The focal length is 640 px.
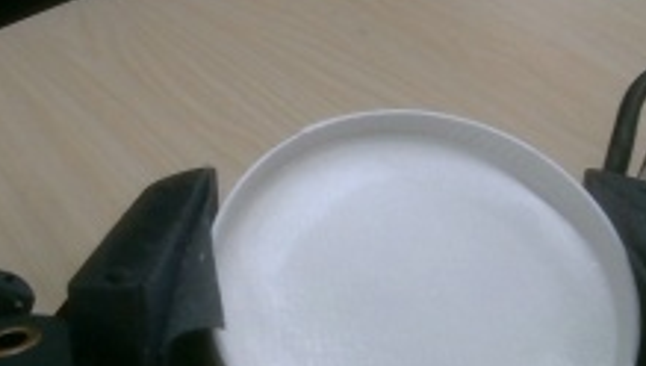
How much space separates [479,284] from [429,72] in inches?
13.74

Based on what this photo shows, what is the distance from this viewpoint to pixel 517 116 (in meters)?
0.382

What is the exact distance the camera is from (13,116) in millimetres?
402

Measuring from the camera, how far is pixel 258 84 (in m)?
0.416

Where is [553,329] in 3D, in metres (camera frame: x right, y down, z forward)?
(0.028, 0.018, 0.078)

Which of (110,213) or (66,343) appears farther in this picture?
(110,213)

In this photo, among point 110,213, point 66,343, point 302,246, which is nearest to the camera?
point 66,343

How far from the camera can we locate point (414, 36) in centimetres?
44.5

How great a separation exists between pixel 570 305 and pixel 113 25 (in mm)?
451

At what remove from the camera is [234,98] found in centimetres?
40.6

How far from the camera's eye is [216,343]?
0.247 feet

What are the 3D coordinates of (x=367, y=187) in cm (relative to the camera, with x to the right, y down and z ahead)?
(0.6, 0.1, 9.0)

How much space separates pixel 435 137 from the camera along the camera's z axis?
9.4 cm

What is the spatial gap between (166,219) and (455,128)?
0.043 m

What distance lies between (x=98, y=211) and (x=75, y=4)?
22.4 centimetres

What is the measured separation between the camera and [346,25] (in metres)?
0.458

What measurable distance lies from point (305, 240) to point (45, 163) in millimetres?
328

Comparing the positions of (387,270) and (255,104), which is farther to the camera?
(255,104)

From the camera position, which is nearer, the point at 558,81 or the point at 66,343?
the point at 66,343

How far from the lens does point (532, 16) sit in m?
0.456

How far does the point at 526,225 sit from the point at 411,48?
36.5cm

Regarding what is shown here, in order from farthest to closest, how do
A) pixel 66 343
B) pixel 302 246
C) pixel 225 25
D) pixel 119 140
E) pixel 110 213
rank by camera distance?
pixel 225 25, pixel 119 140, pixel 110 213, pixel 302 246, pixel 66 343

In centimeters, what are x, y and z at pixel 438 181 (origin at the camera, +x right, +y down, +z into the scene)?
(1.6, 0.0, 9.0)
